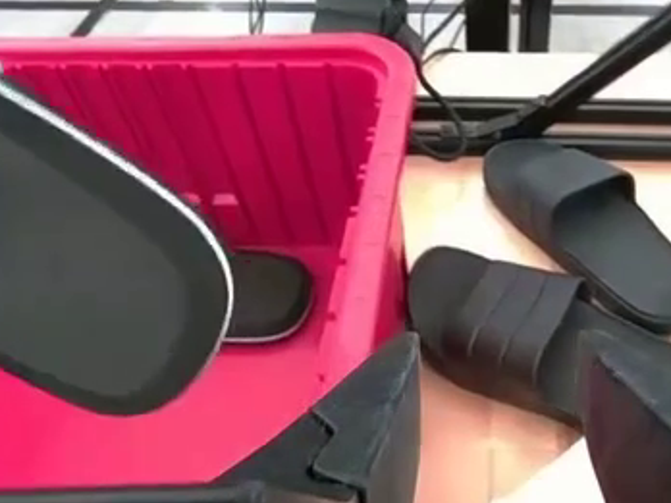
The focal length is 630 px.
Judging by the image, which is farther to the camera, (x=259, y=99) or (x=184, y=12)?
(x=184, y=12)

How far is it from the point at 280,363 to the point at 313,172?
0.151 meters

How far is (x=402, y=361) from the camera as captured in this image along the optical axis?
0.090 meters

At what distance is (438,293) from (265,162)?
0.170 meters

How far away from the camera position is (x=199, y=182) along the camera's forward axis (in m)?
0.528

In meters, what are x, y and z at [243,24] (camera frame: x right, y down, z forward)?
(-0.337, -0.862, 2.437)

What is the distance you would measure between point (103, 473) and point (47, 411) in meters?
0.075

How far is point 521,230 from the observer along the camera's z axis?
54.7 cm

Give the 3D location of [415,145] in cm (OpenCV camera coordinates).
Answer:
(8.3, -10.9, 63.5)

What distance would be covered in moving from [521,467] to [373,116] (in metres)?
0.265

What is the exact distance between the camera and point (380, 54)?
0.407 metres

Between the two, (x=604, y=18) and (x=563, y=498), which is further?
(x=604, y=18)

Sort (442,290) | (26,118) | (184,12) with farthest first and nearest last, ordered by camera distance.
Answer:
1. (184,12)
2. (442,290)
3. (26,118)

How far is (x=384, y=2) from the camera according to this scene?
1.808ft

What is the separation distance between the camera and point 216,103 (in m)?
0.465

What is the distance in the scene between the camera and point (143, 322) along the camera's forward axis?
0.702ft

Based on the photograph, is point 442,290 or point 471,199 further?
point 471,199

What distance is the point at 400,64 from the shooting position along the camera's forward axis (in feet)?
1.308

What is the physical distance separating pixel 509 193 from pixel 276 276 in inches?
8.48

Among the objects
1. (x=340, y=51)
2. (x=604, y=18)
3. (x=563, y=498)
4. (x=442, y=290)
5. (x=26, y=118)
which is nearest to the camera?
(x=26, y=118)

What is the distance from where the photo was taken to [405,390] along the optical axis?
0.082 metres

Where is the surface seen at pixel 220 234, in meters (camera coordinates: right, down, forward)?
(-0.097, -0.015, 0.568)

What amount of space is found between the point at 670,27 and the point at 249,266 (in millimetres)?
408
